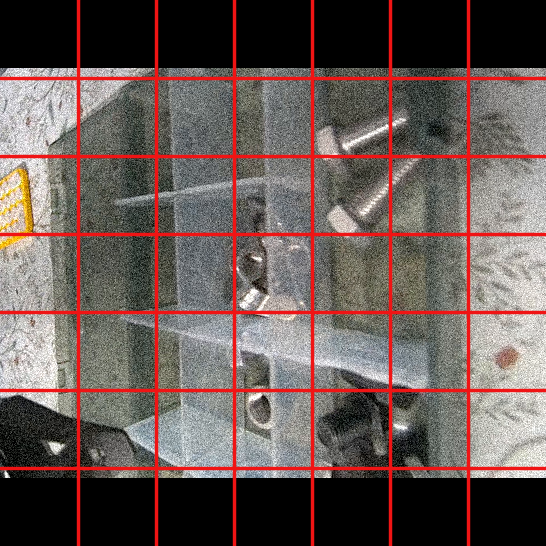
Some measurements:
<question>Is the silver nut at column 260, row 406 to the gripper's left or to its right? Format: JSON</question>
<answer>{"answer": "right"}</answer>
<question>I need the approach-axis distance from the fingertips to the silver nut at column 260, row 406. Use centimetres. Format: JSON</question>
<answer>{"answer_cm": 10.5}</answer>
